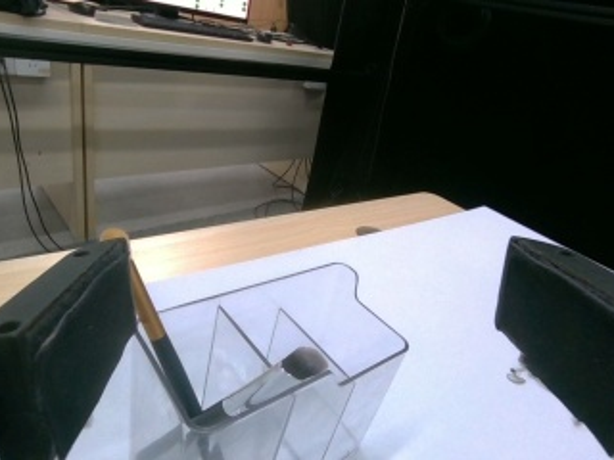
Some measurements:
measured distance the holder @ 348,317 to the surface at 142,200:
1.6 metres
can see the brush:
Y
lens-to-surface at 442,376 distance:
0.3 metres
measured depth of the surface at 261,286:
0.2 metres
